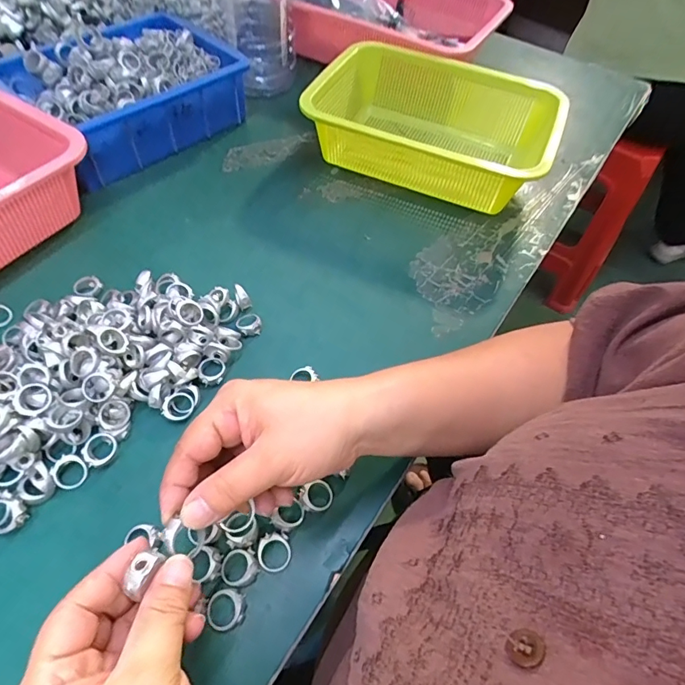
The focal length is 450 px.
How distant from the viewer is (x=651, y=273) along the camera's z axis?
1673 millimetres

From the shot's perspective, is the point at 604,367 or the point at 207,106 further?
the point at 207,106

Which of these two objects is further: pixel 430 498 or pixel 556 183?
pixel 556 183

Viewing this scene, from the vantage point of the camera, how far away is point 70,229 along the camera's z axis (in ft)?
1.461

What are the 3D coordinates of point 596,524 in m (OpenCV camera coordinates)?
(0.095, 0.068, 0.168)

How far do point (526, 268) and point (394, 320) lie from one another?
159 millimetres

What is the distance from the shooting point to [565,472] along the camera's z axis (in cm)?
19.0

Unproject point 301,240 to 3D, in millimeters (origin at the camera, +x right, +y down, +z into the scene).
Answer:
(-43, -105, 462)

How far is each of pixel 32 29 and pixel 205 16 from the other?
0.216 meters

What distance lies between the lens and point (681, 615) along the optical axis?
5.46 inches

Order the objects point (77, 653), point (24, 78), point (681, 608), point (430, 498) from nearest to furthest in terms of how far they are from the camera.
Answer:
point (681, 608), point (77, 653), point (430, 498), point (24, 78)

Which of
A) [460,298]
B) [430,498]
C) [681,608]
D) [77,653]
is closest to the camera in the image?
[681,608]

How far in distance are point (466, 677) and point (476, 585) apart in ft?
0.106

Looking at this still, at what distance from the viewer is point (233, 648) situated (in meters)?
0.258

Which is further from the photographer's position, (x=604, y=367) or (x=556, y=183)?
(x=556, y=183)

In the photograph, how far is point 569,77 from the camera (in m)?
0.674

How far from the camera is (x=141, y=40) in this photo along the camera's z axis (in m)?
0.528

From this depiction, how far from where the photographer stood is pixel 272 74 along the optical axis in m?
0.596

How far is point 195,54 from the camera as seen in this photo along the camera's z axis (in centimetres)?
50.9

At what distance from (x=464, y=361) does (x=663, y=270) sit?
1.790 meters

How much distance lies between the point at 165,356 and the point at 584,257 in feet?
4.522

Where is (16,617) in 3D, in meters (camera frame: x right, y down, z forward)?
(-0.196, 0.165, 0.262)

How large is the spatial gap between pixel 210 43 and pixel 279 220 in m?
0.245
